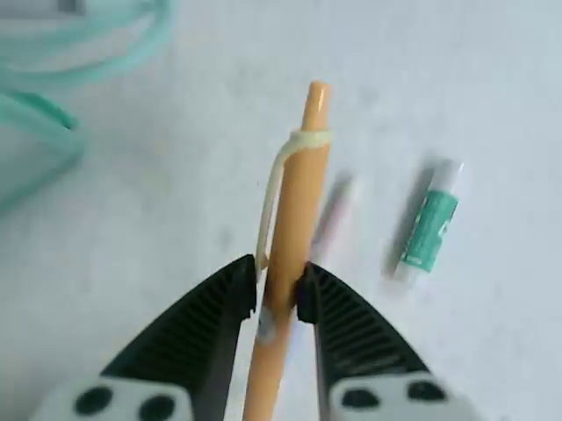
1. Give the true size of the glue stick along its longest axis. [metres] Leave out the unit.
0.079
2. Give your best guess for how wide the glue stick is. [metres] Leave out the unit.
0.018
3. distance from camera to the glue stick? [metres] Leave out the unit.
0.228
